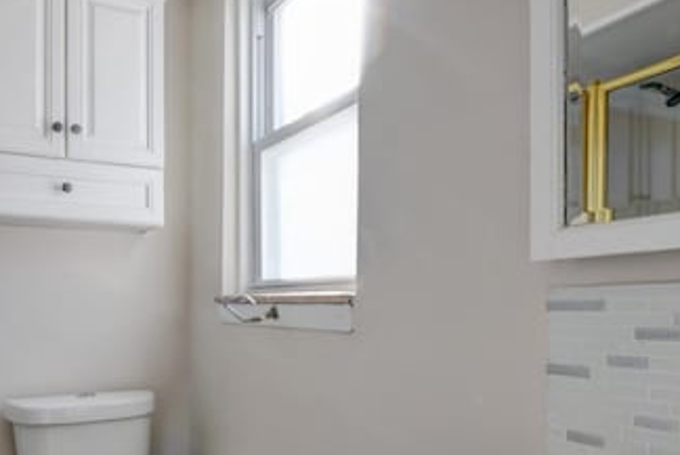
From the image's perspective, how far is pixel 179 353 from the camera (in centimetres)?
215

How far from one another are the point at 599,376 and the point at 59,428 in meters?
1.50

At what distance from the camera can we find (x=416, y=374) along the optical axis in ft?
3.70

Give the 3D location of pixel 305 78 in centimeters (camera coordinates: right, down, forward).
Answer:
(-11, -42, 185)

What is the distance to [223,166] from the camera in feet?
6.47

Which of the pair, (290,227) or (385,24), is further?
(290,227)

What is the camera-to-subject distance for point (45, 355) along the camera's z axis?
190 cm

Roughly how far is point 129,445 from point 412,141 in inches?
51.7

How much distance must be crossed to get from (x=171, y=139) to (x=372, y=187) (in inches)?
46.0

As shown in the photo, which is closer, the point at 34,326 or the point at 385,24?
the point at 385,24

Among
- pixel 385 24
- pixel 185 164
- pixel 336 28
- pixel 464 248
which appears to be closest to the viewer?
pixel 464 248

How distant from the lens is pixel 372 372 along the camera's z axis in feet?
4.05

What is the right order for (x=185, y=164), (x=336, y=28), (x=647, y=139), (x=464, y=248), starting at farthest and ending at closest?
(x=185, y=164) > (x=336, y=28) > (x=464, y=248) > (x=647, y=139)

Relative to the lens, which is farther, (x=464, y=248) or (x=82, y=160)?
(x=82, y=160)

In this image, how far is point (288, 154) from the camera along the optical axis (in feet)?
6.12

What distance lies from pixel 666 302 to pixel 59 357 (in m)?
1.75

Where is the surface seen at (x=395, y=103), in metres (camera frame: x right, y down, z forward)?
(0.09, -0.23, 1.24)

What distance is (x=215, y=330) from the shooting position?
77.1 inches

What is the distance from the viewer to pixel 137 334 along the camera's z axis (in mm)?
2078

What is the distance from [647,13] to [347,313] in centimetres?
73

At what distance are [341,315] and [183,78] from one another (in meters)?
1.31

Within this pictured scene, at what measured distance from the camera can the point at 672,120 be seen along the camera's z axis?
0.82 metres

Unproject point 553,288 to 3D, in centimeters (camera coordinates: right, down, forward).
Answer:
(28, 9, 91)
